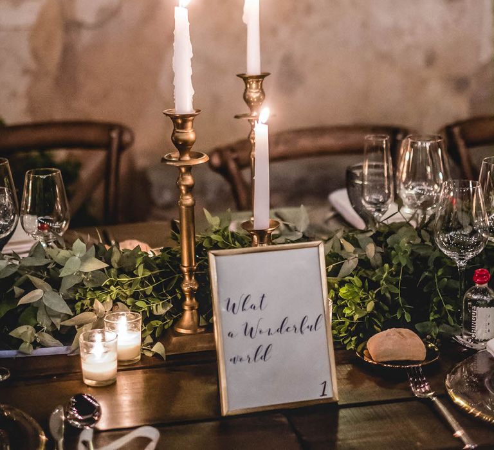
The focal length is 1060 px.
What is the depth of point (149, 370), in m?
1.568
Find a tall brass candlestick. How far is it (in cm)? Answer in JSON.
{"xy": [187, 213], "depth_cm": 156.0}
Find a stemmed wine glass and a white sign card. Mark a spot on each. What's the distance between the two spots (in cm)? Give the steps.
Stemmed wine glass: pixel (461, 224), depth: about 157.5 cm
White sign card: pixel (272, 328), depth: about 145.3 cm
Difference in the image plane: about 31.7 cm
Depth difference = 157.5 - 145.3 = 12.2 cm
Total distance = sqrt(difference in the image plane^2 + depth difference^2) = sqrt(31.7^2 + 12.2^2) = 34.0 cm
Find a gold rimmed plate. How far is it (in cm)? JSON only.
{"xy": [402, 364], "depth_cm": 154.4}
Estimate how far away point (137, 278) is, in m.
1.653
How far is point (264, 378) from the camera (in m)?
1.441
